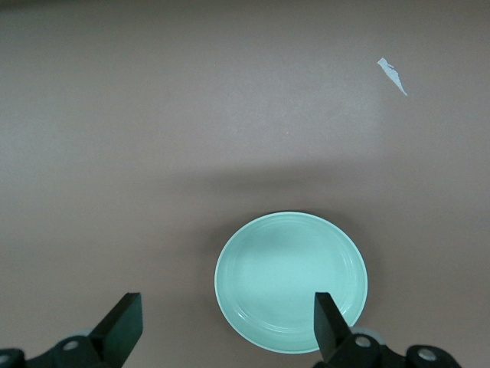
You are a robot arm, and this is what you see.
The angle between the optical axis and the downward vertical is 11 deg.
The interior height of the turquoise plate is 0.022 m.
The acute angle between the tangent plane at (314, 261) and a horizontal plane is 2 deg.
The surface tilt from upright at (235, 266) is 67 deg.
